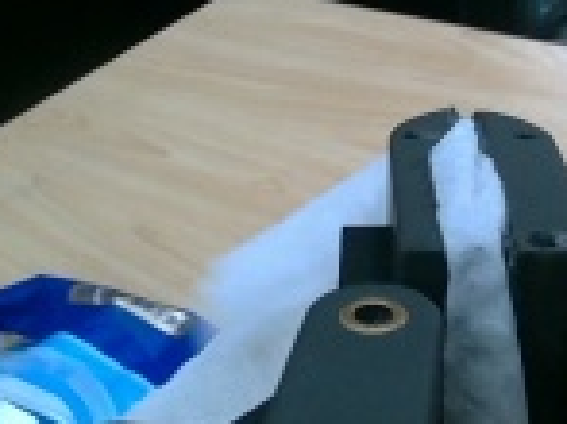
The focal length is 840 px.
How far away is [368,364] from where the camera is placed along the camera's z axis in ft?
0.215

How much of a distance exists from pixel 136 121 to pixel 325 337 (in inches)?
18.32

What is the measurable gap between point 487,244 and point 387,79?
430mm

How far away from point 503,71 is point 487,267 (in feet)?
1.402

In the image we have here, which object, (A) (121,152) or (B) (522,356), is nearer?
(B) (522,356)

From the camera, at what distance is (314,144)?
462 millimetres

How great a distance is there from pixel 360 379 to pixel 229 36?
1.776 ft

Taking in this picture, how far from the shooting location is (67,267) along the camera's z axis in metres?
0.421

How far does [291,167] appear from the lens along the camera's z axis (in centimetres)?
45.0

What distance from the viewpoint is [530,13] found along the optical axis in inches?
60.68

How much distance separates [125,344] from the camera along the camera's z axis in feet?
1.046

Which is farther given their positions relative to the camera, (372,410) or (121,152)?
(121,152)

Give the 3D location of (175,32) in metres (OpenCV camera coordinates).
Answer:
(-0.076, -0.129, 0.607)

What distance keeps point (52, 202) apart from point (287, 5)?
238 mm

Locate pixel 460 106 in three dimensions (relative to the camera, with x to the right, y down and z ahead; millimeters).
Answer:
(101, -60, 463)

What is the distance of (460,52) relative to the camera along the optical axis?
0.509 m

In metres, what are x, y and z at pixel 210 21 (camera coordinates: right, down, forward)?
(-0.052, -0.140, 0.614)

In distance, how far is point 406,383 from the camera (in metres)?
0.063

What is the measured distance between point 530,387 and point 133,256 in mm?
354

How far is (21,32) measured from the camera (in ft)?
3.755
